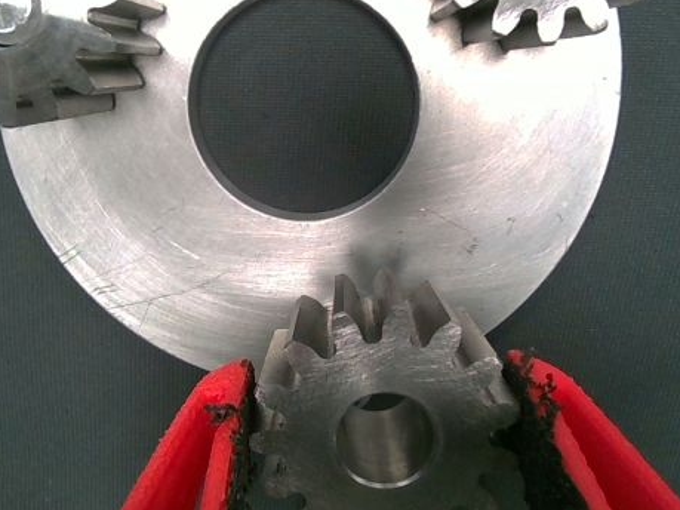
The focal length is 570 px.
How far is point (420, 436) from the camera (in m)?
0.090
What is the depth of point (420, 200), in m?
0.130
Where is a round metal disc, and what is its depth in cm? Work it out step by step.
Location: (483, 206)
Endpoints: (79, 120), (615, 120)
Span in the image = 615 − 79 = 536 px
True span ≈ 11.8 cm
Depth = focal length × true span ÷ span in the image = 570 × 11.8 ÷ 536 = 12.5 cm
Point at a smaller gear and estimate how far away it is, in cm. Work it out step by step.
Location: (388, 457)
Endpoints: (259, 403), (499, 428)
Span in the image = √((499 − 259)² + (428 − 403)²) = 241 px
True span ≈ 3.6 cm
Depth = focal length × true span ÷ span in the image = 570 × 3.6 ÷ 241 = 8.5 cm
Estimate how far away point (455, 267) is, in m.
0.134
